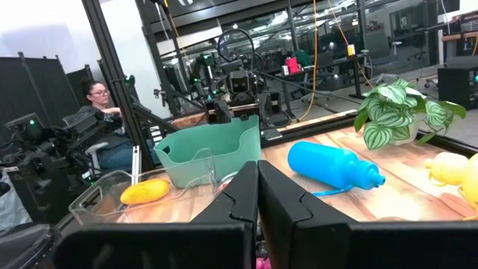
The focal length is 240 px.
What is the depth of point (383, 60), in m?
4.024
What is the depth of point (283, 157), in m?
0.666
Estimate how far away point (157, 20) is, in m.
3.537
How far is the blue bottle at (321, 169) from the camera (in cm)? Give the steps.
Real size ≈ 19.1 cm
Edge pixels: (288, 163), (384, 182)
Apparent size = sqrt((384 - 288)^2 + (182 - 163)^2) = 98 px
Distance = focal length * real size / apparent size = 240 * 19.1 / 98 = 46.8 cm
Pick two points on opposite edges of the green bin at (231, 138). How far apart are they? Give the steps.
Real size ≈ 24.9 cm
Edge pixels: (161, 163), (259, 142)
Apparent size = sqrt((259 - 161)^2 + (163 - 142)^2) = 100 px
